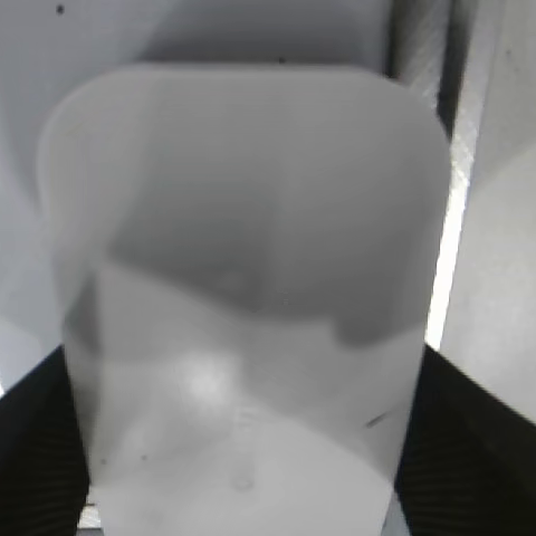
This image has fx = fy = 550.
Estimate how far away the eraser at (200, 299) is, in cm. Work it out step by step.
Actual size: about 6.0 cm
Edges: (64, 299), (429, 299)
Size in pixels = 429 - 64 = 365 px
Depth = focal length * actual size / size in pixels = 550 * 6.0 / 365 = 9.0 cm
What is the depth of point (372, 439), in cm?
10.3
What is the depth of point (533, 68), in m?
0.11
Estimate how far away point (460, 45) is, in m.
0.10
